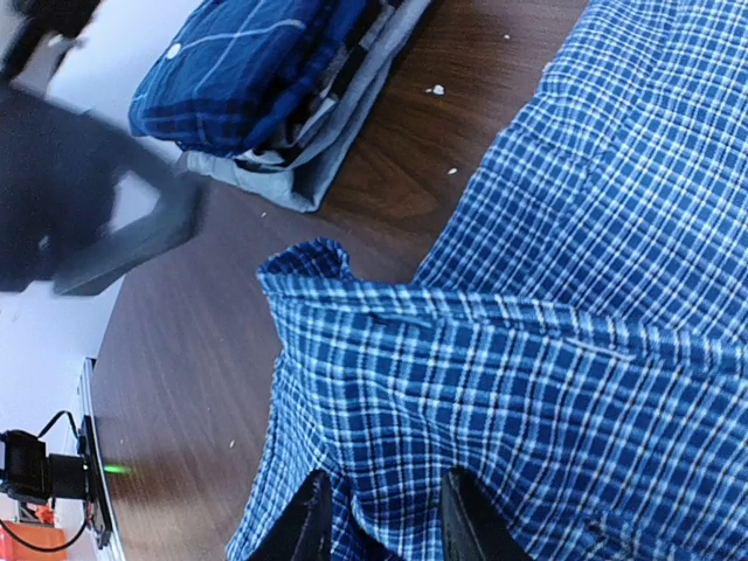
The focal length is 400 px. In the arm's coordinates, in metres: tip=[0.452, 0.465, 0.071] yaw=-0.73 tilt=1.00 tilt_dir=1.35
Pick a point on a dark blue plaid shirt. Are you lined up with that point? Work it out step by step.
Dark blue plaid shirt: pixel (240, 66)
Going straight down, the gripper lands at: (410, 486)
Error right in the image: about -0.051 m
Error up in the image: about 0.169 m
Image right, in the arm's axes = (cos(yaw), sin(yaw)) = (cos(-0.73), sin(-0.73)) = (0.745, -0.667)
Image up, in the arm's axes = (-sin(yaw), cos(yaw)) = (0.667, 0.745)
Move = error right * image right + error up * image up = -0.051 * (0.745, -0.667) + 0.169 * (0.667, 0.745) = (0.075, 0.160) m
New position = tip + move = (0.452, 0.465) + (0.075, 0.160) = (0.527, 0.625) m
Distance to move = sqrt(0.075^2 + 0.160^2) = 0.177 m
Lined up (within 0.02 m)? 0.177 >= 0.02, so no
